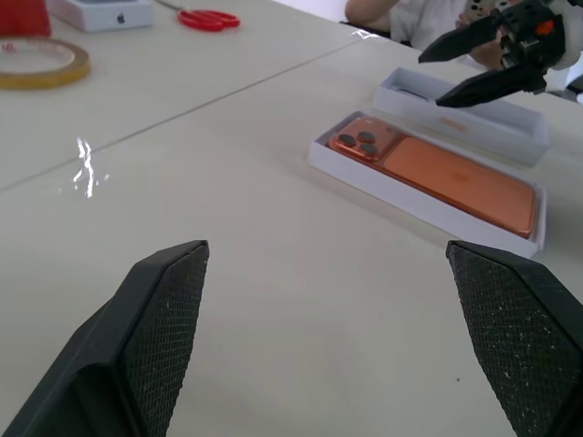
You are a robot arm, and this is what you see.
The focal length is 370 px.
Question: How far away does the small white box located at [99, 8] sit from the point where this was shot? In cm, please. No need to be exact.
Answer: 42

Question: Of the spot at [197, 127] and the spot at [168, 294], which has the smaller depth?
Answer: spot at [168, 294]

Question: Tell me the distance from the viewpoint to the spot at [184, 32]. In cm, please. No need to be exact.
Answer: 49

